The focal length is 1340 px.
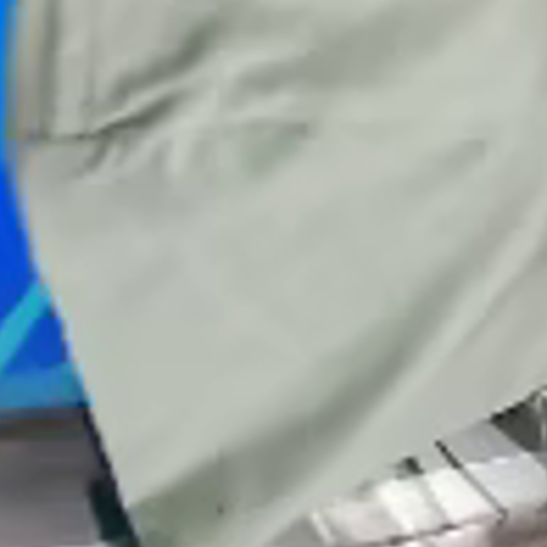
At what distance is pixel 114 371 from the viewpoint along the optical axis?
0.337 metres

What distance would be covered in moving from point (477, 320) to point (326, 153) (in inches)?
4.98

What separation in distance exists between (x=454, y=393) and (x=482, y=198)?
10.2 cm

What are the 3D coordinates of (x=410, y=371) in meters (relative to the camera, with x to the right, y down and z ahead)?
(0.042, 0.030, 0.413)

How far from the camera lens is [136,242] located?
304 mm

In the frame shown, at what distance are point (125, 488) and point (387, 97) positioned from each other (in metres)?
0.138

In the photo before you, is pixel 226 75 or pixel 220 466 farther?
pixel 220 466

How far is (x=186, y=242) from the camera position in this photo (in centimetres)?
31.4

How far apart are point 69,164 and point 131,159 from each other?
15mm

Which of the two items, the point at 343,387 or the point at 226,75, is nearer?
the point at 226,75

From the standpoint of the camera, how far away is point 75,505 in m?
0.381

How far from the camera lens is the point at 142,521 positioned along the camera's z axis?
0.389 meters

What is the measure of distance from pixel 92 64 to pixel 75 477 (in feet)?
0.495

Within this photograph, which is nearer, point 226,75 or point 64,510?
point 226,75

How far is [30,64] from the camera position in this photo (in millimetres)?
248

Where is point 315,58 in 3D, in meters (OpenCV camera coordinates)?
(0.009, -0.046, 0.289)

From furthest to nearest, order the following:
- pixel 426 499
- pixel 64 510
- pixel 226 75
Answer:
1. pixel 426 499
2. pixel 64 510
3. pixel 226 75

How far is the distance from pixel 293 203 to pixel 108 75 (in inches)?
3.07

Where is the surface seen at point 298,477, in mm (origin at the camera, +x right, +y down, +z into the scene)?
(8, 62, 406)

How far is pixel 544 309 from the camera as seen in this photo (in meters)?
0.452

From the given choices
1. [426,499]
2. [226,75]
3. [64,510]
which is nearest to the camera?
[226,75]

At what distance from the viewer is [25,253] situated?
0.290 m

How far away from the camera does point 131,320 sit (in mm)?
326
